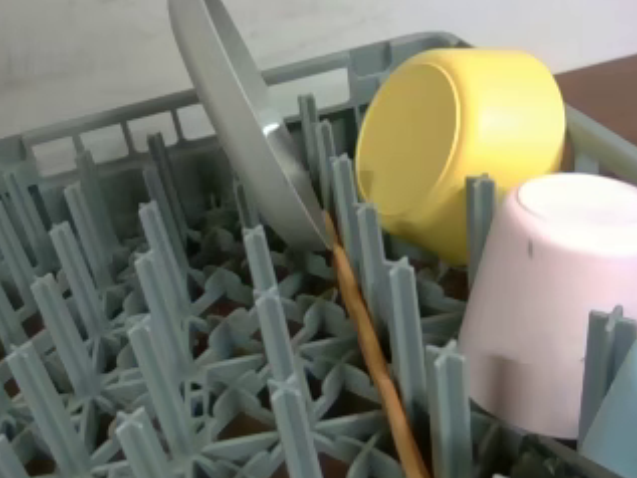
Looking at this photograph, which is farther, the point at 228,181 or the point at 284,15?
the point at 284,15

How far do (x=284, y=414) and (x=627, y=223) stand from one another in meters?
0.141

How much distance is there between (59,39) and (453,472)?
1.557ft

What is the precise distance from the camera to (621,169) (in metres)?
0.298

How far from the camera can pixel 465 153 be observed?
12.68 inches

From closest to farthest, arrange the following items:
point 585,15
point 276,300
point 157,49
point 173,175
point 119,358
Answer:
point 276,300 < point 119,358 < point 173,175 < point 157,49 < point 585,15

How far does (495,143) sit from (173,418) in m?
0.194

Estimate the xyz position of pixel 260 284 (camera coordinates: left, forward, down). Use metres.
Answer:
(0.029, 0.319, 0.022)

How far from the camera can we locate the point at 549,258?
0.835 ft

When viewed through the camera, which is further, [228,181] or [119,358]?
[228,181]

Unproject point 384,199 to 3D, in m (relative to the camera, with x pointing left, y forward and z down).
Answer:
(-0.034, 0.367, -0.021)

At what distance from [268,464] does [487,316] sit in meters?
0.111

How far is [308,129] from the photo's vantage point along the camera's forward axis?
48.9 cm

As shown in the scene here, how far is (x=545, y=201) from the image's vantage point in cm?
26.2

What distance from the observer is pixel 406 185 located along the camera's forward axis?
352 mm

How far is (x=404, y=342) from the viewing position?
0.287 metres

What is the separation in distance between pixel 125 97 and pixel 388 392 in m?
0.397

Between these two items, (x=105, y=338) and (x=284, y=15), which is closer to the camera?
(x=105, y=338)

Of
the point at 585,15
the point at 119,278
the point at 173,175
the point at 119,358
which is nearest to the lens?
the point at 119,358

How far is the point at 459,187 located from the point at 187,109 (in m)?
0.276

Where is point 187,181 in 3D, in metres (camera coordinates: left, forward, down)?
(0.102, 0.500, -0.045)

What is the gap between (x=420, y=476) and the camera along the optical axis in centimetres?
25.6

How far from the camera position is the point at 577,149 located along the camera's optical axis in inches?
12.95
